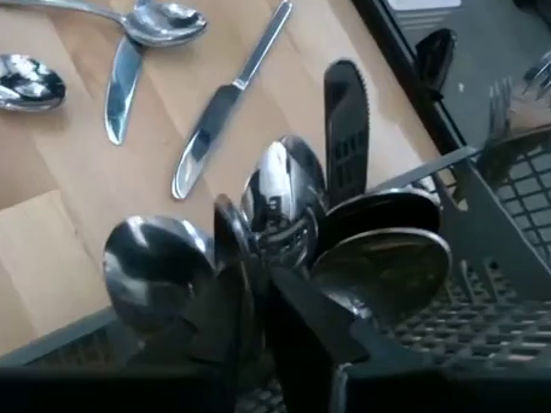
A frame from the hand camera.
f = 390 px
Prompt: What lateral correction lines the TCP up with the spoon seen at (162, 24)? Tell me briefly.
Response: Should be 5.3 centimeters to the left.

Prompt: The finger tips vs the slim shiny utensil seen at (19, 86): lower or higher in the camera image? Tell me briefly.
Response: In the camera image, the finger tips appear lower than the slim shiny utensil seen at (19, 86).

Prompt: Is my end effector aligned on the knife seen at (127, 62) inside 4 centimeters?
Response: no

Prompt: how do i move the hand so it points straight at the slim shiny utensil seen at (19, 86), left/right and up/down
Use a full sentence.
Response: Move 13.2 centimeters to the left and 4.5 centimeters up to align with the slim shiny utensil seen at (19, 86).

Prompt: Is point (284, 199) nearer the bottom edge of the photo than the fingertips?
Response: No.

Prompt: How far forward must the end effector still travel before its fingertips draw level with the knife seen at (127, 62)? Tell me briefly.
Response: Roughly 21.2 centimeters ahead of the tips.

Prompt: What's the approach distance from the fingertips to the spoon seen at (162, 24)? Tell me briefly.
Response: The spoon seen at (162, 24) is 21.6 centimeters ahead.

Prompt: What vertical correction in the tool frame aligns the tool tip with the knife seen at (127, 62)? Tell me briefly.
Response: You'd move 5.9 centimeters up.

